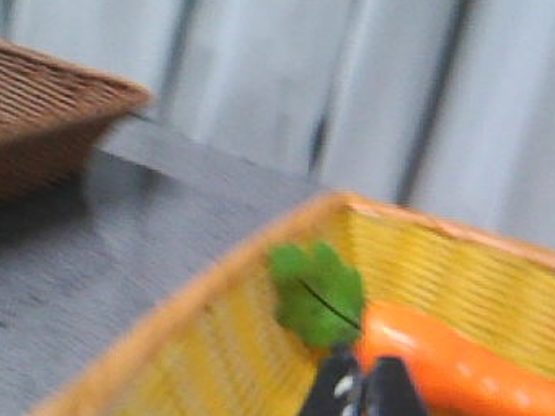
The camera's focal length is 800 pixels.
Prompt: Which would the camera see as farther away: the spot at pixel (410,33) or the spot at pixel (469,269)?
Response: the spot at pixel (410,33)

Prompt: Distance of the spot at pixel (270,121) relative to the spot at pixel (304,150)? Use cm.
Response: 3.9 cm

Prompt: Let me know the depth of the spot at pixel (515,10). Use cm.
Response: 60.9 cm

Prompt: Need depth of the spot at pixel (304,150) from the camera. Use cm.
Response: 68.7 cm

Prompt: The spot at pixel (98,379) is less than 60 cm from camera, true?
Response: yes

